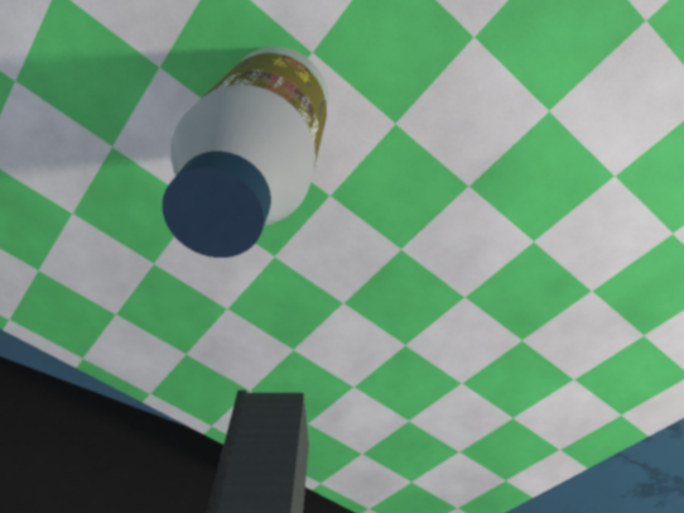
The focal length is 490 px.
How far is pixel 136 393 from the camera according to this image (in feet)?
1.226

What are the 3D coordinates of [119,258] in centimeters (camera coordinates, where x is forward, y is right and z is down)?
(30.6, -13.8, 0.1)

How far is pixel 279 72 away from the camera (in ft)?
0.640

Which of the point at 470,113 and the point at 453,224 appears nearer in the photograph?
the point at 470,113

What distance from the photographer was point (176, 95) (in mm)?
249

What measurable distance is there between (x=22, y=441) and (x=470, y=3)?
61.6 centimetres

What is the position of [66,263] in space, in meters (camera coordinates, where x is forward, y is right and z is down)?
(0.310, -0.173, 0.004)

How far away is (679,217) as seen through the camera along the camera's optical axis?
27.3 cm

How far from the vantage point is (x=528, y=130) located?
0.820 ft

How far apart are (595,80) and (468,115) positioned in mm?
61

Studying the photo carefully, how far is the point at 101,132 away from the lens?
0.858 ft

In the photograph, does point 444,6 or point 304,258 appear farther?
point 304,258

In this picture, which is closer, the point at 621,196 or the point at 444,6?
the point at 444,6

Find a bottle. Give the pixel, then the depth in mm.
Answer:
(246, 152), 151 mm

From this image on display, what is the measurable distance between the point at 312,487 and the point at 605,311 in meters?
0.276

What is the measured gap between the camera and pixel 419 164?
0.263 metres

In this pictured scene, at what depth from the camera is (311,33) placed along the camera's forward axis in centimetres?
22.9

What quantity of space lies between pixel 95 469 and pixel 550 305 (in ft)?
1.735
